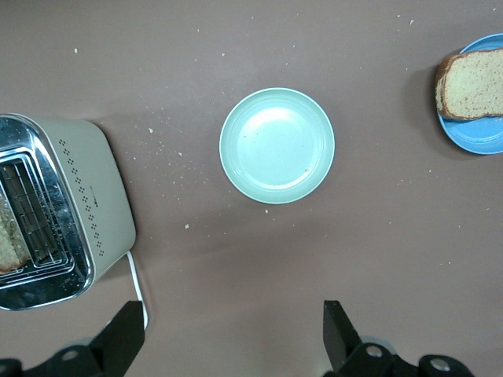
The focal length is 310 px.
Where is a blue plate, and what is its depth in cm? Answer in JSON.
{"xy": [277, 137], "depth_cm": 54.0}
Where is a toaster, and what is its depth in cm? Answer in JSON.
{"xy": [67, 225], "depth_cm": 37.8}
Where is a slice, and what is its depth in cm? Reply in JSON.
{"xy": [468, 89], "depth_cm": 49.5}
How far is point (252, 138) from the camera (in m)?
0.539
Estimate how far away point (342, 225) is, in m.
0.577
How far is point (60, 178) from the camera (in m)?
0.372
